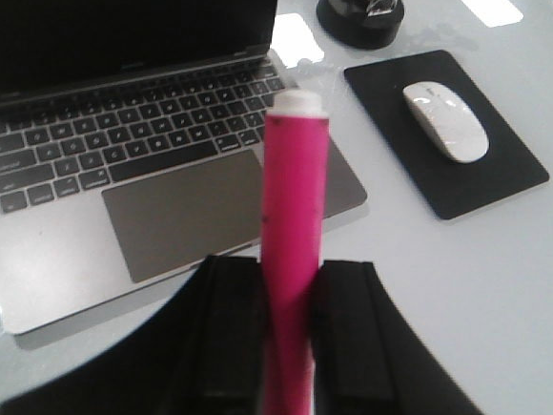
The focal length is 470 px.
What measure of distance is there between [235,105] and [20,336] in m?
0.266

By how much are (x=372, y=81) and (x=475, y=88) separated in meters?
0.138

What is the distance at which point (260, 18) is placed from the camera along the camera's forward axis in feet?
1.585

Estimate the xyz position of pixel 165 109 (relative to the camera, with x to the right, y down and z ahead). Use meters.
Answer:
(-0.104, -0.092, 0.441)

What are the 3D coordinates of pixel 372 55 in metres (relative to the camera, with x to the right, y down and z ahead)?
(0.116, -0.184, 0.561)

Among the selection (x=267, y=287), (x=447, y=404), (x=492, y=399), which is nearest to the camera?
(x=447, y=404)

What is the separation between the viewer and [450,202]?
0.464 metres

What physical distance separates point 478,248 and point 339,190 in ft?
0.472

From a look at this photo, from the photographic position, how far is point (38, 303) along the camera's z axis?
0.333m

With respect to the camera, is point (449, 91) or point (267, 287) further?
point (449, 91)

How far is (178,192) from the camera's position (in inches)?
15.72

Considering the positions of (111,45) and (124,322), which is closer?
(124,322)

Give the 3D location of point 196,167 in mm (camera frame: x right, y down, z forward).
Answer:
(-70, -36, 415)

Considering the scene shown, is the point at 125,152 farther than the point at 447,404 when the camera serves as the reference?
Yes

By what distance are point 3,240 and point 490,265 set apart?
40.9 cm

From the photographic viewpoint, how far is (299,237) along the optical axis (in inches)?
4.13

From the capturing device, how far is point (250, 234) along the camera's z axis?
0.393 meters

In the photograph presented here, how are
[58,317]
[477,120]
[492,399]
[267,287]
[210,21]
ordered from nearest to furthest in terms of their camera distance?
[267,287] → [58,317] → [492,399] → [210,21] → [477,120]

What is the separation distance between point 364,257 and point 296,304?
0.313 metres

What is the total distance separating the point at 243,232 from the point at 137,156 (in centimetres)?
11.5

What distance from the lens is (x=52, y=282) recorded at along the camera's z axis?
1.122 feet

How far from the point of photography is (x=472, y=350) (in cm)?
39.0

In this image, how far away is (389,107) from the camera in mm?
515
